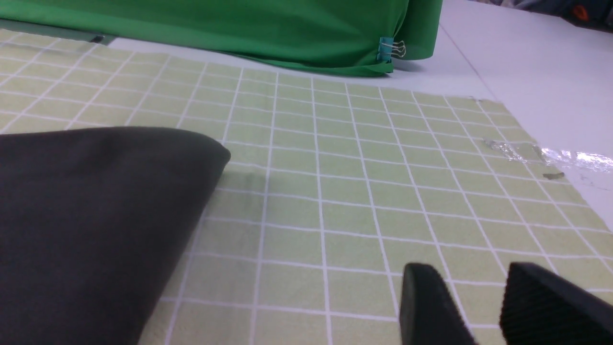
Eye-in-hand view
viewer distance to the surface at column 346, row 305: 30.5 centimetres.
the surface at column 188, row 92 ↔ the surface at column 91, row 317 distance: 34.4 centimetres.
farther one between the surface at column 202, row 40 and the surface at column 112, row 163: The surface at column 202, row 40.
spatial distance the surface at column 575, row 152 to the surface at column 112, row 163: 55.1 centimetres.
camera range to the surface at column 575, row 152: 57.2 centimetres.
relative depth the surface at column 85, row 24 wrt the surface at column 188, row 92: 8.4 centimetres.
the surface at column 346, row 305 to the surface at column 85, row 24 straight line: 54.7 centimetres.
the surface at column 91, row 317 camera distance: 22.8 centimetres.
